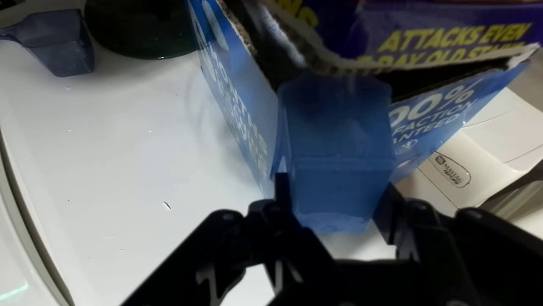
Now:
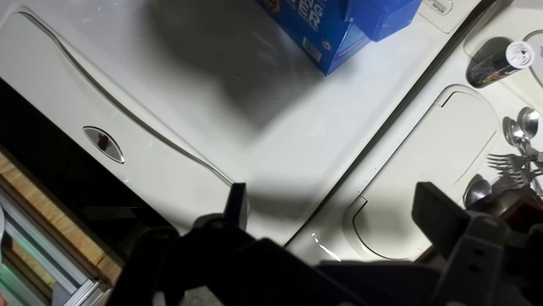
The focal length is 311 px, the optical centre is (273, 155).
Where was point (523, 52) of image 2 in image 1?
out of view
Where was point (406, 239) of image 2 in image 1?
out of view
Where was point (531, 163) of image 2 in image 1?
out of view
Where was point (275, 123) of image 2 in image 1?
hidden
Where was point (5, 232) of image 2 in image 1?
out of view
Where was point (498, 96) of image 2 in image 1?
out of view
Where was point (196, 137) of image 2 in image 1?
[76, 277]
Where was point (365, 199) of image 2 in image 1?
out of view
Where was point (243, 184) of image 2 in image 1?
moved
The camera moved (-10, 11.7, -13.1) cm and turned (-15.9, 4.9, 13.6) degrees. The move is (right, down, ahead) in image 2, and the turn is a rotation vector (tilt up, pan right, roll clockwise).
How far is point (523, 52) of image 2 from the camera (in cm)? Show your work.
Same point in image 1: out of view, so can't triangulate
Depth ≈ 45.1 cm
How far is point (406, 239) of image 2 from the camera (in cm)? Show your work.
Same point in image 1: out of view, so can't triangulate
Depth ≈ 48.7 cm
